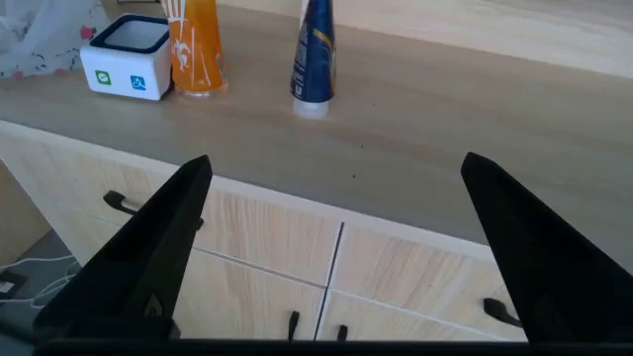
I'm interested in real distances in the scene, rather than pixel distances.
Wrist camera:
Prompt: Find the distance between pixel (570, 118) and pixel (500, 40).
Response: about 20.4 cm

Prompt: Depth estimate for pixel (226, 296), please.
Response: about 49.8 cm

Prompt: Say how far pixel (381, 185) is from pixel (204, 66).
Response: about 25.1 cm

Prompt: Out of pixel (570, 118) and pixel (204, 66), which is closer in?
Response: pixel (204, 66)

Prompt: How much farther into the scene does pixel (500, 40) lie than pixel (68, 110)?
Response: about 20.3 cm

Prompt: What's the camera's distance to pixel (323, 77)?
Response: about 36.2 cm

